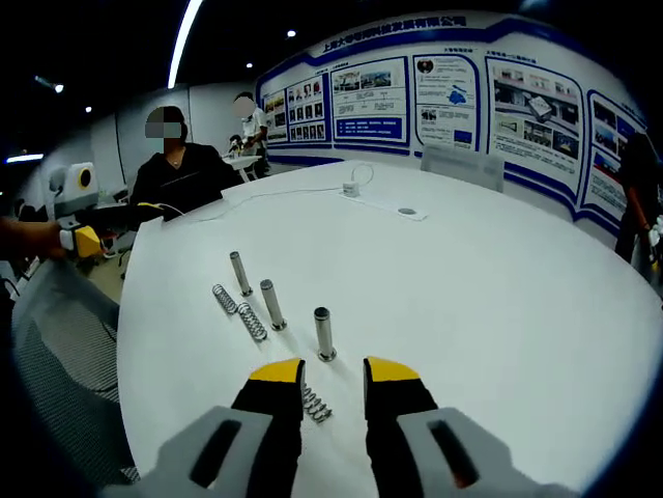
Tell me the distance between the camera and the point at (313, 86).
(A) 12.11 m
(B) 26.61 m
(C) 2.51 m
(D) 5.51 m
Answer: C
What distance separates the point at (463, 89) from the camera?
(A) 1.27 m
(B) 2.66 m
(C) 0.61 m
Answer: A
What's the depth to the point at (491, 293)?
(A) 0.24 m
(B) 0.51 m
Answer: A
